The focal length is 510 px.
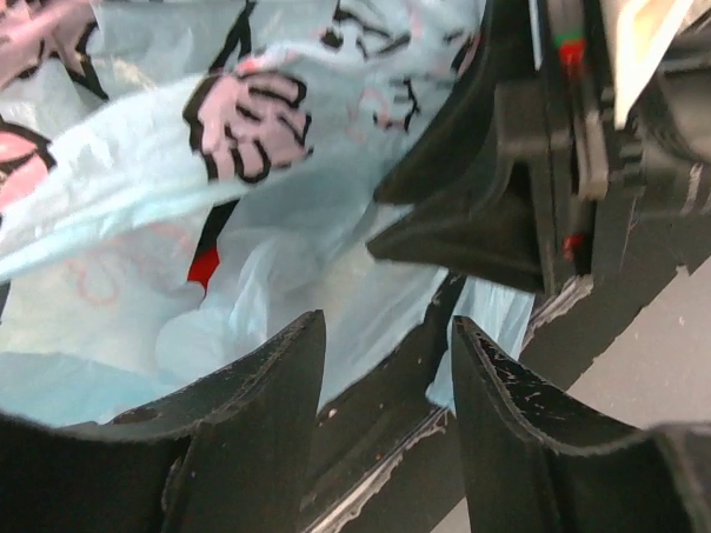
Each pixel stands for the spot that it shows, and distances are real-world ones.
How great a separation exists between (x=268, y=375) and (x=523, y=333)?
8.64 inches

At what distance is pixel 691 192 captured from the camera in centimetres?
13.8

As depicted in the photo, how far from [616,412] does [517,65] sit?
0.843ft

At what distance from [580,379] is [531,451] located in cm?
28.0

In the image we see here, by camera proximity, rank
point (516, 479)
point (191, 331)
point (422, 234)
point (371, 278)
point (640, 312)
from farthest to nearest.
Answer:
point (640, 312) > point (371, 278) > point (191, 331) > point (422, 234) > point (516, 479)

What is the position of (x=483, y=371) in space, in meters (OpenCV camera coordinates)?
(0.025, 0.020, 0.097)

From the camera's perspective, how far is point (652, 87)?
131mm

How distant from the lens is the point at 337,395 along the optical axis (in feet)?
0.863

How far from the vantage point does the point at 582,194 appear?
0.427 ft

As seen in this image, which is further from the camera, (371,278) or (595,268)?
(371,278)

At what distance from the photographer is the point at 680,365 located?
32.8cm

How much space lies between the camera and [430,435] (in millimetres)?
281

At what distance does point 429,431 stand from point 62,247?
0.647 ft

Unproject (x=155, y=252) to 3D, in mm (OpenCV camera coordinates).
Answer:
(-79, -6, 211)

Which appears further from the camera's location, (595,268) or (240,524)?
(595,268)

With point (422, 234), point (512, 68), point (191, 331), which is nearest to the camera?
point (512, 68)

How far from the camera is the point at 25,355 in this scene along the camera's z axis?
0.685ft

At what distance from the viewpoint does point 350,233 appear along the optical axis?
9.43 inches

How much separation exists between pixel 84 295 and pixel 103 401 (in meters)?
0.046

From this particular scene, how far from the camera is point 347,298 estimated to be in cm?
24.6

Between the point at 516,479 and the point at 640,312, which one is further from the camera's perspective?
the point at 640,312

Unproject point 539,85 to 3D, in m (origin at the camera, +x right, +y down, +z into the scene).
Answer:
(0.047, -0.046, 0.124)
